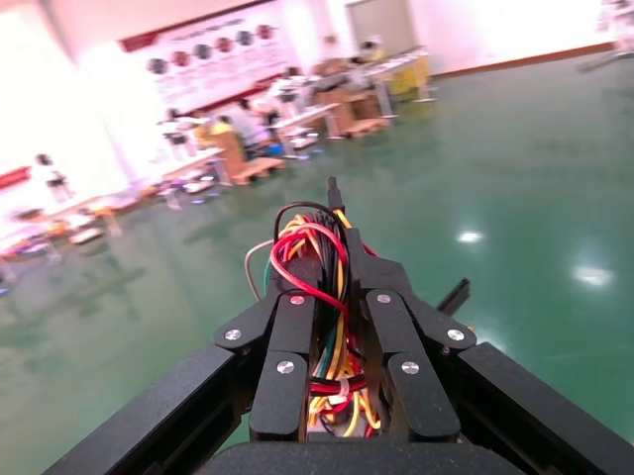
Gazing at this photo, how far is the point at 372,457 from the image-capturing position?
0.067 metres

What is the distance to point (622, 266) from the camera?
2.135 m

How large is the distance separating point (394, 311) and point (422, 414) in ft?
0.121

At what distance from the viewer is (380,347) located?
0.339 ft

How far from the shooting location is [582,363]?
172.5 centimetres

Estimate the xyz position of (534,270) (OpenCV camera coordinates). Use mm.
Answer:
(1152, 176, 2293)

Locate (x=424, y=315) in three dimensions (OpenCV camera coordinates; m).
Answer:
(0.029, 0.021, 0.117)

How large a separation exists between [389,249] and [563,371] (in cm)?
140.3

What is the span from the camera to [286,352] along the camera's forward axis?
102mm

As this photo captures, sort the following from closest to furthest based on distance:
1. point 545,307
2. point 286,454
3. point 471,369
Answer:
point 286,454 → point 471,369 → point 545,307

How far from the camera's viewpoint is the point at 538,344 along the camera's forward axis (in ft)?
6.140

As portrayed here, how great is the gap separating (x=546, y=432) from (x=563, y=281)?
2400 millimetres

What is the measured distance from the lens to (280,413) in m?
0.084

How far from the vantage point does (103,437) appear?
7.7 centimetres

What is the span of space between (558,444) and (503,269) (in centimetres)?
250.5

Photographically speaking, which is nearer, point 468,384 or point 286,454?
point 286,454

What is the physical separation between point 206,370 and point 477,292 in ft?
7.763

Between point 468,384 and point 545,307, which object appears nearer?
point 468,384

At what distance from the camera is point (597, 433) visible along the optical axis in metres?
0.079

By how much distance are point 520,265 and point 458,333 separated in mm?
2497

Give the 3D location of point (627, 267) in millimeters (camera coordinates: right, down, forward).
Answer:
(1521, 148, 2118)

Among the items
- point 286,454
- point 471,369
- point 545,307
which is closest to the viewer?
point 286,454

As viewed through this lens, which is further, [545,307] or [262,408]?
[545,307]
